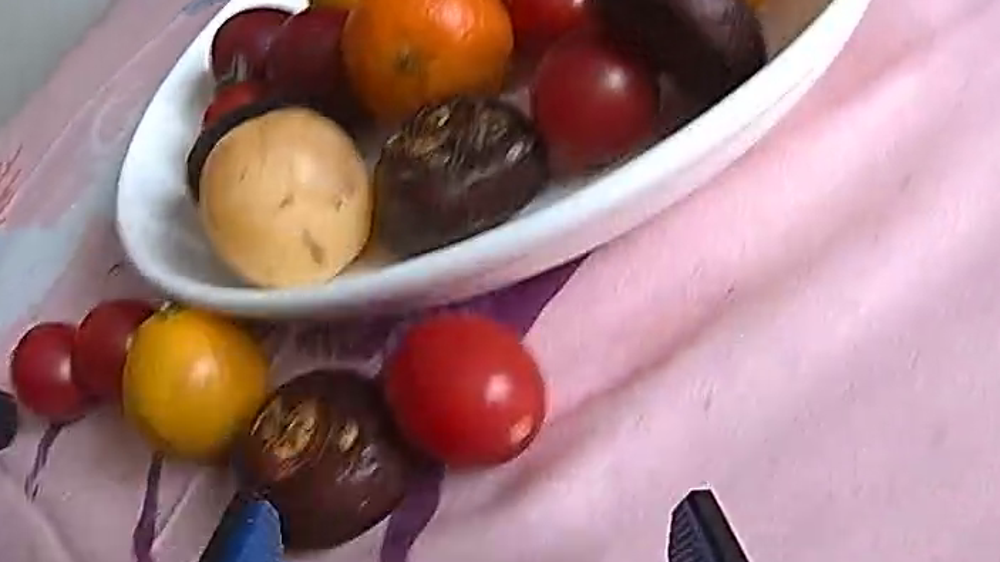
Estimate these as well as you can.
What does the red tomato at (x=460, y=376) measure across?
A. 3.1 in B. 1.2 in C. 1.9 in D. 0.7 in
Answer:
B
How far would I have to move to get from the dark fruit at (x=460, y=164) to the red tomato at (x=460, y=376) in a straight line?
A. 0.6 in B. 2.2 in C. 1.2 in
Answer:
B
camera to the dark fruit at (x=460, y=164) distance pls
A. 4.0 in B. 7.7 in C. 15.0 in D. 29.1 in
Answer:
B
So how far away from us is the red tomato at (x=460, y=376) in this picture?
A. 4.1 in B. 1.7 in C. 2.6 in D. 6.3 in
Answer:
D
